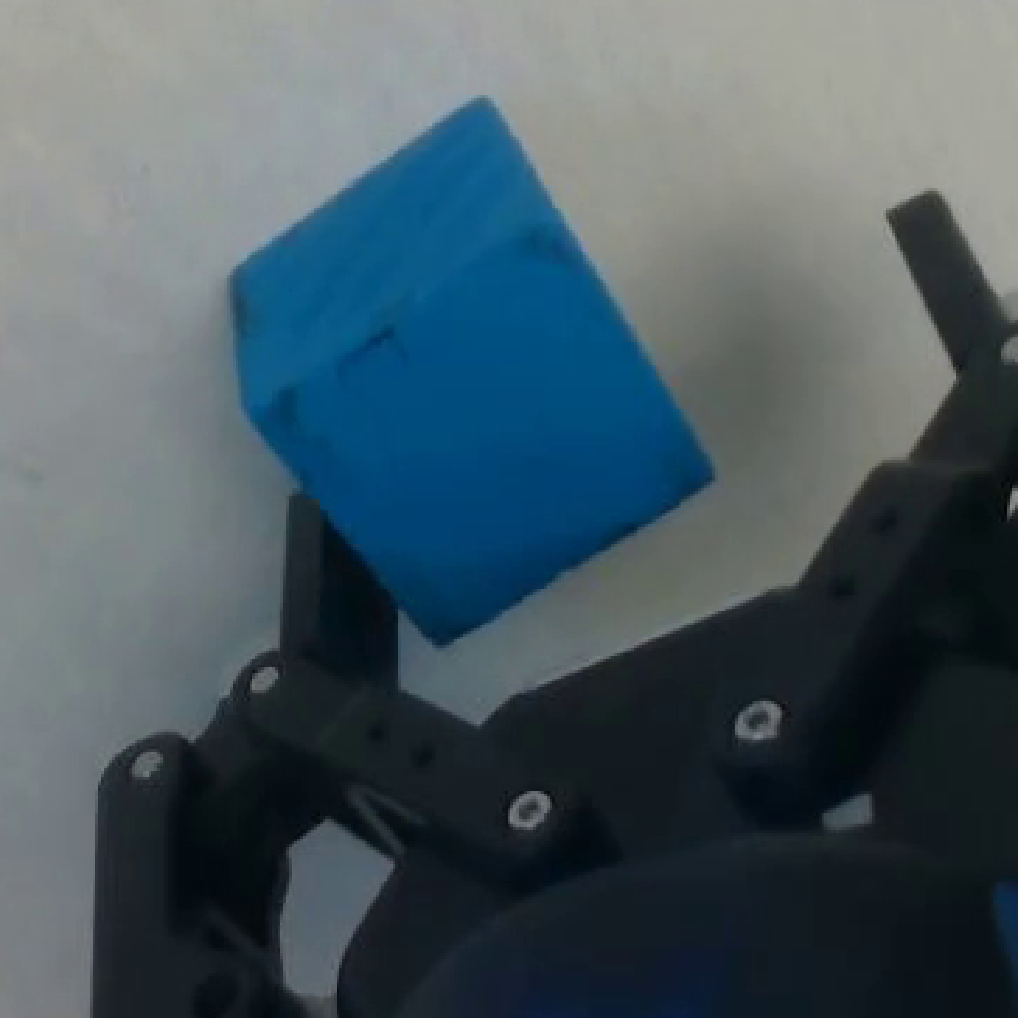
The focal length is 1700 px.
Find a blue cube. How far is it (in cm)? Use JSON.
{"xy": [450, 379], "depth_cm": 22.5}
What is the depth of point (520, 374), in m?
0.226
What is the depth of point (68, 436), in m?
0.278
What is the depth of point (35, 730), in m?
0.309
